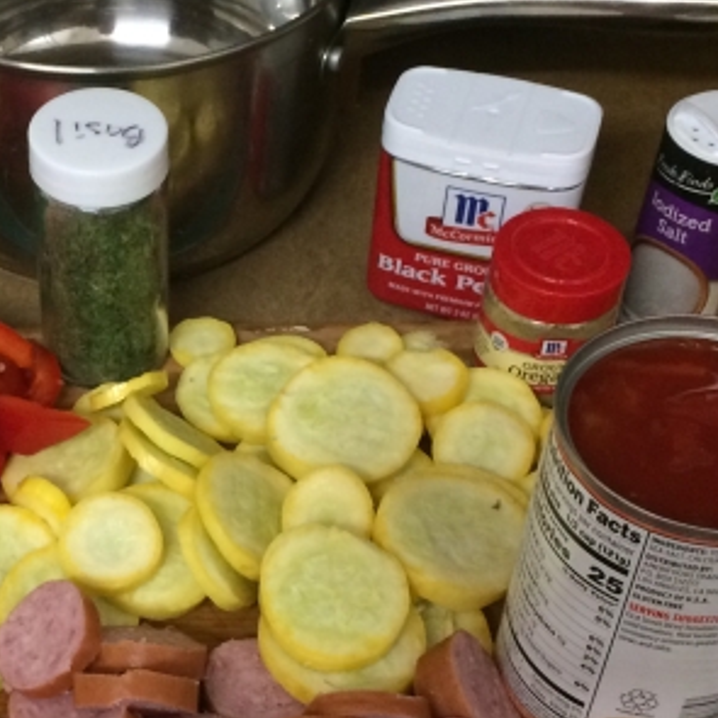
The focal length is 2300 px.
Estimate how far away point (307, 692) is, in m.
0.688
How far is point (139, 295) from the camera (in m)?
0.760
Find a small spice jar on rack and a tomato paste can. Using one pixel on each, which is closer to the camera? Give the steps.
Small spice jar on rack: at (103, 232), depth ≈ 73.6 cm
Tomato paste can: at (672, 531), depth ≈ 60.2 cm
Comparison: 60.2 < 73.6
Closer to the camera: tomato paste can
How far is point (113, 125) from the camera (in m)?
0.720
